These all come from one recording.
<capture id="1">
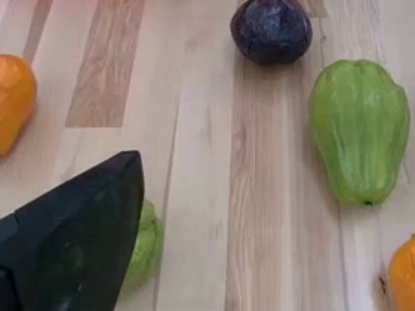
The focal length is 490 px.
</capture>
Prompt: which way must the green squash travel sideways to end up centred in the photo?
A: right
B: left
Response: B

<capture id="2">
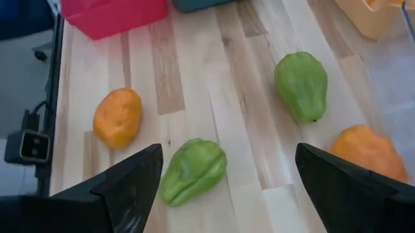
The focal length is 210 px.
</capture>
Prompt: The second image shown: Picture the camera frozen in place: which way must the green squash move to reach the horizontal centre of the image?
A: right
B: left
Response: B

